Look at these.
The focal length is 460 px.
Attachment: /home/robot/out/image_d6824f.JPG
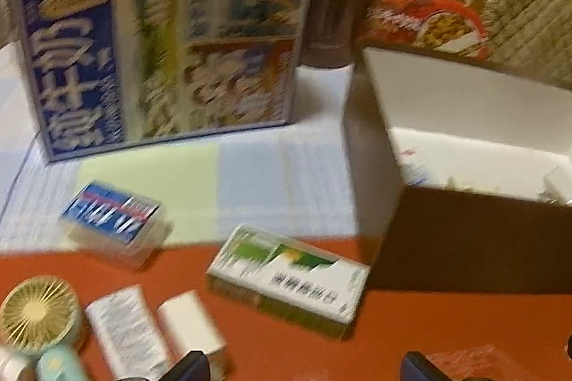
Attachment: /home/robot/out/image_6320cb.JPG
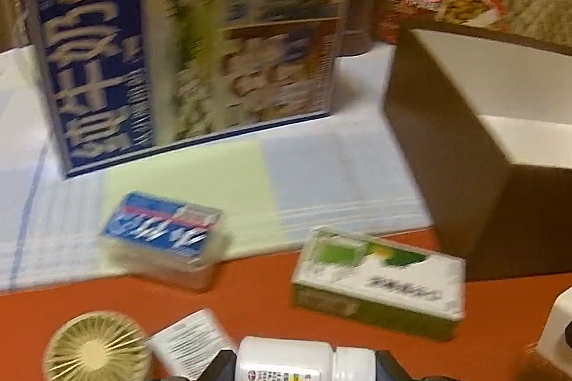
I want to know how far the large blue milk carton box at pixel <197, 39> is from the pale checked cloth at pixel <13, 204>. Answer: 21.6 centimetres.
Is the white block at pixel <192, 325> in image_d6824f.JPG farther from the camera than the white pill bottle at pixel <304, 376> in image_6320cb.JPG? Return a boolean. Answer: True
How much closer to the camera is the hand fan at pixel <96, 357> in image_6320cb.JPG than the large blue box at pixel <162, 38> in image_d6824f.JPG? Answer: 13.2 centimetres.
